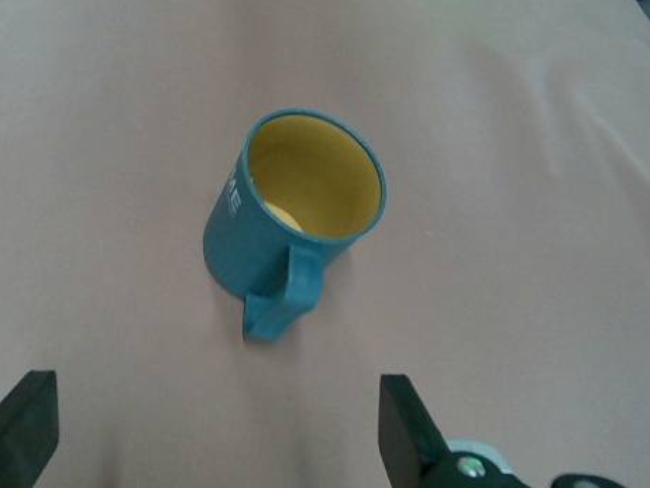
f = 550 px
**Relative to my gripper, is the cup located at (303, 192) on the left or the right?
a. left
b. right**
b. right

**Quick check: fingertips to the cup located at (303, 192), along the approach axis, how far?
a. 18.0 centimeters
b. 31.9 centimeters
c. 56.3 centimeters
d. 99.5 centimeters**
a. 18.0 centimeters

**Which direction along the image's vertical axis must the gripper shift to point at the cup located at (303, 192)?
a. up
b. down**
a. up

